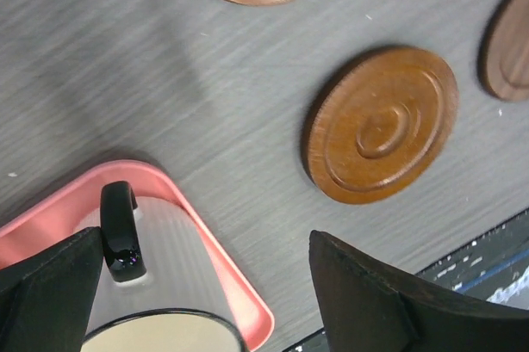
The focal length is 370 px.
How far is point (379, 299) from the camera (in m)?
0.086
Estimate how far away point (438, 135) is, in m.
0.255
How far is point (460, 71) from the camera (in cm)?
24.6
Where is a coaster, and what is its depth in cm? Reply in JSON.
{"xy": [387, 114], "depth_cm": 24.0}
